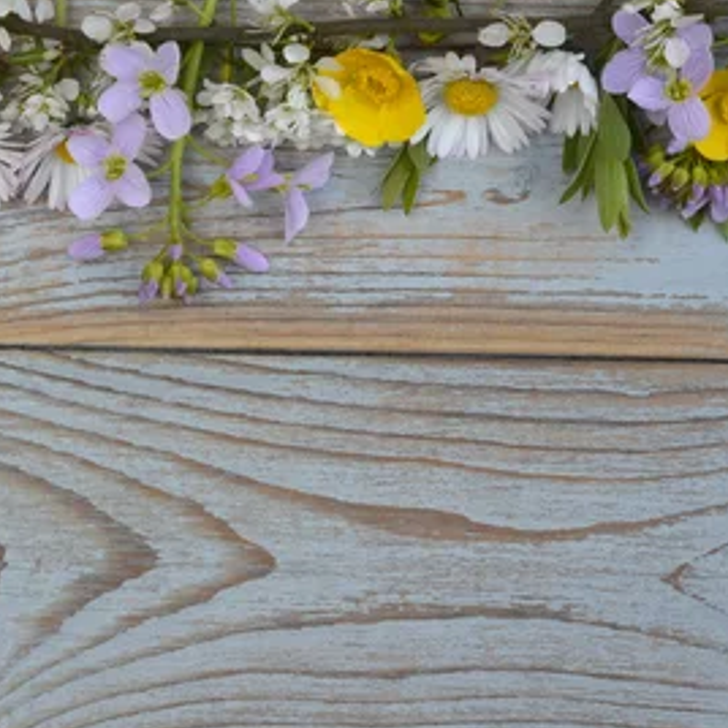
[request] is the purple wildflower @ (647, 50) further away than 20 centimeters from cam
[reply] yes
[request] Depth of the green leaf @ (615, 169) from the viewer, in cm?
[reply] The distance between the lens and the green leaf @ (615, 169) is 36.0 centimeters.
[request] dist the purple wildflower @ (647, 50) to the green leaf @ (615, 169), in cm?
[reply] The segment joining the purple wildflower @ (647, 50) and the green leaf @ (615, 169) has a length of 2.1 centimeters.
[request] From the camera, how far is the spot at (50, 281), in cm?
[reply] The spot at (50, 281) sits 37.2 centimeters from the camera.
